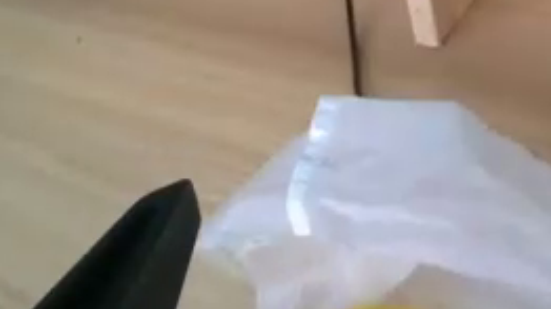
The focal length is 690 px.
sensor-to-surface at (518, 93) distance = 418 mm.
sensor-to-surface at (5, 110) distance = 554 mm.
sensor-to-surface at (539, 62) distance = 432 mm.
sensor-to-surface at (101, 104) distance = 526 mm.
